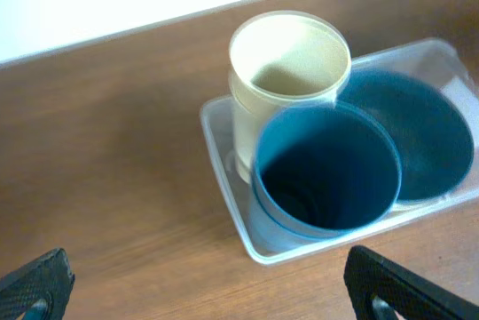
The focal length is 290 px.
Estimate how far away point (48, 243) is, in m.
0.376
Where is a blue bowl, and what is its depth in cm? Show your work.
Position in the image: (424, 124)
Edge pixels: (379, 70), (449, 190)
Apparent size = sqrt((449 - 379)^2 + (190 - 70)^2) = 139 px
Real size: about 15.3 cm
Distance from the camera = focal length * real size / apparent size = 290 * 15.3 / 139 = 31.9 cm
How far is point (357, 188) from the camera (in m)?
0.230
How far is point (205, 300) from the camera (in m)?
0.336
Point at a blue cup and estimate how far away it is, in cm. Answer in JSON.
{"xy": [327, 168], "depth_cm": 26.5}
